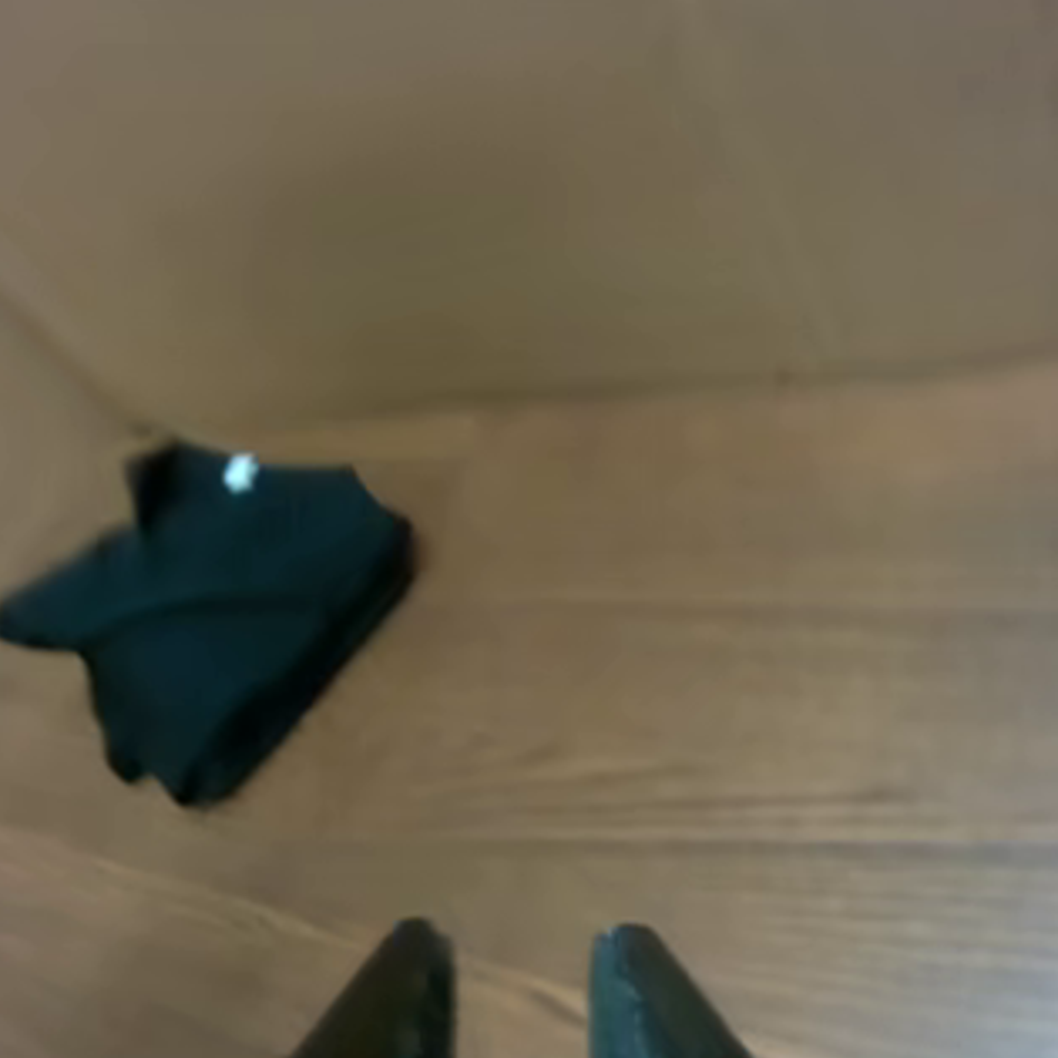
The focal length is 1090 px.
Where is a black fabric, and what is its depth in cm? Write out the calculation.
Pixel: (226, 599)
Opposite edges: (98, 717), (336, 466)
Size in pixels = √((336 - 98)² + (717 - 466)²) = 346 px
Real size ≈ 23.6 cm
Depth = focal length × real size / size in pixels = 1090 × 23.6 / 346 = 74.3 cm
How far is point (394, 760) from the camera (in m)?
0.657
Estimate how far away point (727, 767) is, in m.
0.542
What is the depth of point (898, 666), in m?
0.526
